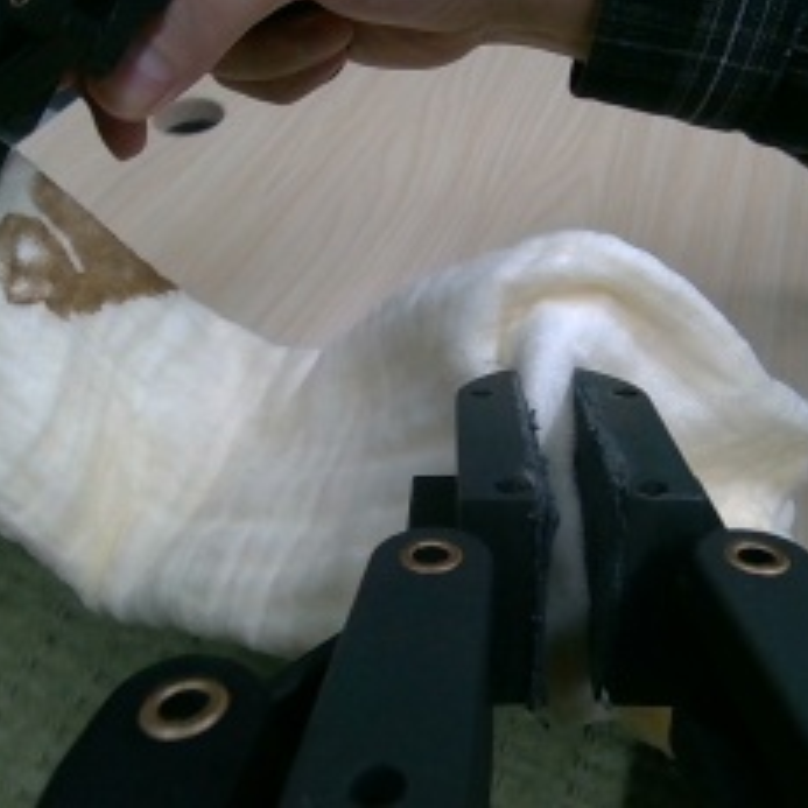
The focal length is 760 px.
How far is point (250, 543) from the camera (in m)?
0.164
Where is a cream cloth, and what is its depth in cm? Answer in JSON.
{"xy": [194, 459], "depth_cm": 17.6}
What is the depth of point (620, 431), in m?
0.091
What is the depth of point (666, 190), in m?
0.500
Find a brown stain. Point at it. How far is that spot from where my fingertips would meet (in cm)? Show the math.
Where the fingertips would meet: pixel (544, 439), depth ≈ 11.4 cm
Brown stain: pixel (40, 274), depth ≈ 16.8 cm
Forward = object depth - fingertip depth = 16.8 - 11.4 = 5.4 cm
Right of the fingertips ≈ -10.7 cm
Down from the fingertips ≈ -3.3 cm
Total distance = sqrt(forward^2 + right^2 + down^2) = sqrt(5.4^2 + (-10.7)^2 + (-3.3)^2) = 12.4 cm
